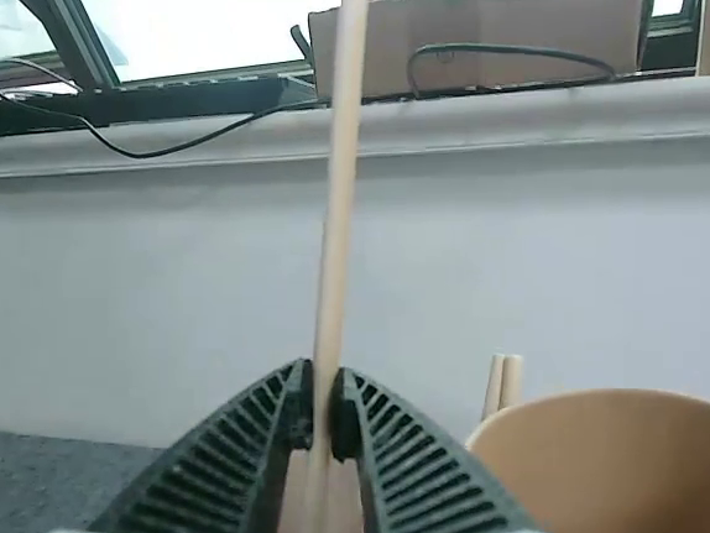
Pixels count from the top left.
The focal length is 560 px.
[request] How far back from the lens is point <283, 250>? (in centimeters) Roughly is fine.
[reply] 40
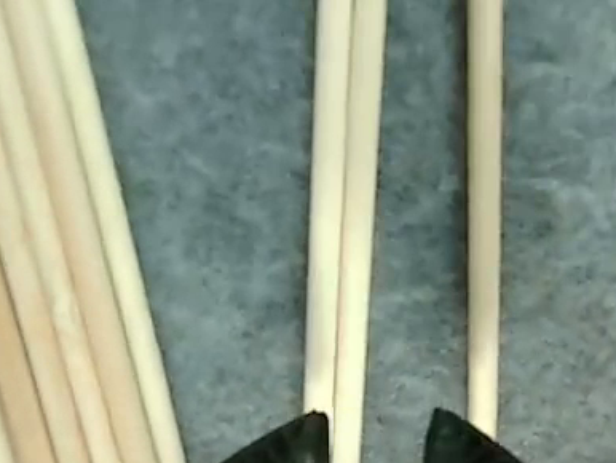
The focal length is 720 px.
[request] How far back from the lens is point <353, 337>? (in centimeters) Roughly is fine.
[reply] 13
